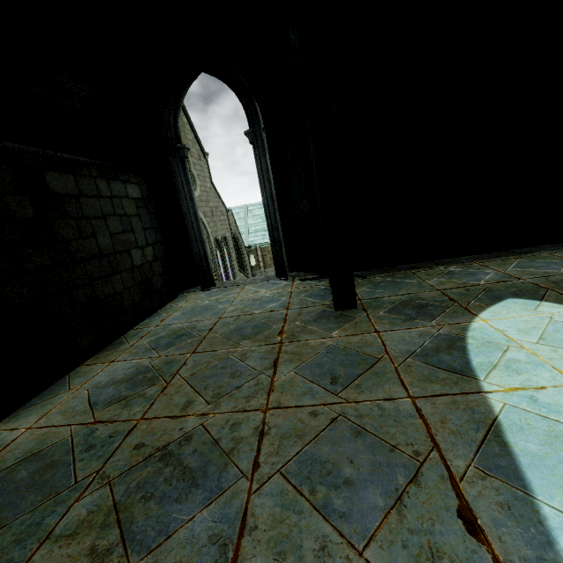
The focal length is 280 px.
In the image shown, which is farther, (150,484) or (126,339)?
(126,339)

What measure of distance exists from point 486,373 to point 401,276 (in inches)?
126

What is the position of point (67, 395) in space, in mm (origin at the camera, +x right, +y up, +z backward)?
(-2480, -1319, -3260)

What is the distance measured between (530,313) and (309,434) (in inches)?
118

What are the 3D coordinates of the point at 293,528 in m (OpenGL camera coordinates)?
(0.06, -1.32, -1.50)

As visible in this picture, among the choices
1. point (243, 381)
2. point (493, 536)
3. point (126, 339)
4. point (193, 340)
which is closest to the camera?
point (493, 536)

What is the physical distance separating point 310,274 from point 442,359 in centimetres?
409

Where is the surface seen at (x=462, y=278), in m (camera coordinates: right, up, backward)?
(3.06, 0.05, -4.76)

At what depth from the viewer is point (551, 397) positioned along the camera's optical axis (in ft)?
6.71

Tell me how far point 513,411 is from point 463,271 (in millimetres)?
3699

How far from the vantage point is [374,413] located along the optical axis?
2.19 meters

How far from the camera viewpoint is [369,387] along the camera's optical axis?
8.16ft

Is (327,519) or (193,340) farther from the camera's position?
(193,340)

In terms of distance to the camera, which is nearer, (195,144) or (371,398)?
(371,398)

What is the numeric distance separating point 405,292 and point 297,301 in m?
1.80

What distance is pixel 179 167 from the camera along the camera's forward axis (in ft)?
20.7

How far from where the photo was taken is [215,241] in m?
24.1

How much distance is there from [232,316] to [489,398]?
3695mm

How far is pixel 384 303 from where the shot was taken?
14.1 ft

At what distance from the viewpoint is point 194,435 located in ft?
7.50

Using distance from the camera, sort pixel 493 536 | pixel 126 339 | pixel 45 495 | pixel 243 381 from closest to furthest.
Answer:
pixel 493 536, pixel 45 495, pixel 243 381, pixel 126 339

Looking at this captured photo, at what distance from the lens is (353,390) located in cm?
249

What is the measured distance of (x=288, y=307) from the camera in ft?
15.9
